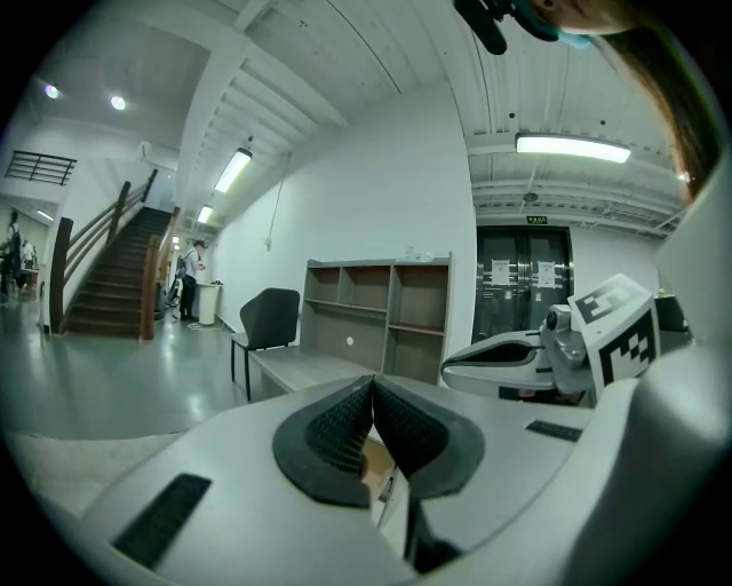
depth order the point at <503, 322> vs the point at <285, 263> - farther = point at <503, 322>
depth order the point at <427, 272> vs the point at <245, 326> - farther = point at <245, 326>
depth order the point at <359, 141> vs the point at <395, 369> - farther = point at <359, 141>
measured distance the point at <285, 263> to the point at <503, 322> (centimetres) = 351.6
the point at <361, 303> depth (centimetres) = 100.0
